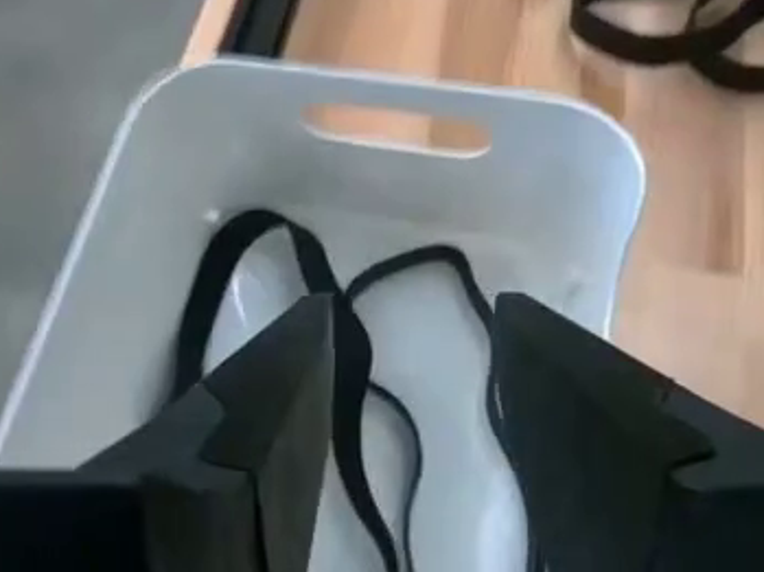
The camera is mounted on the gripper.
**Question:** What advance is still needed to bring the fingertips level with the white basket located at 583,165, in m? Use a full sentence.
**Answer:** Moving straight along its axis, the tool tip reaches the level of the white basket located at 583,165 after 0.089 m.

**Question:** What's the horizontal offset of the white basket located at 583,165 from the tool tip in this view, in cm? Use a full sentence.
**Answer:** The left/right displacement of the white basket located at 583,165 relative to the tool tip is 5.1 cm right.

